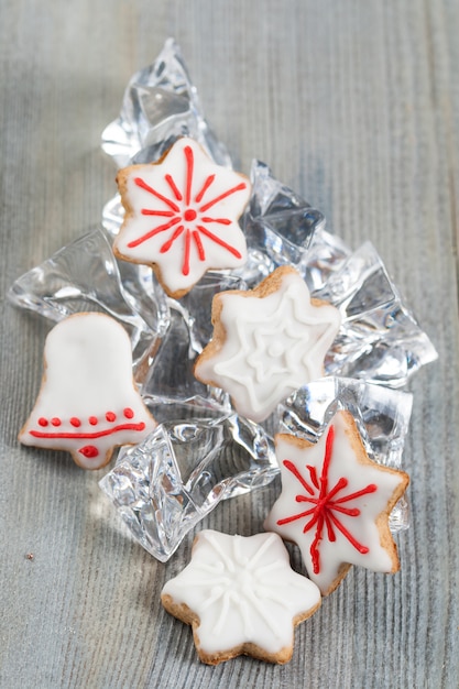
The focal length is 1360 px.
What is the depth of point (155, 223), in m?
0.55
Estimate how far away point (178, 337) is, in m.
0.57
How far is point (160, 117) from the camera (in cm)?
59.2
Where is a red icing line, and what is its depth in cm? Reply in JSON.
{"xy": [326, 504], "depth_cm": 51.8}
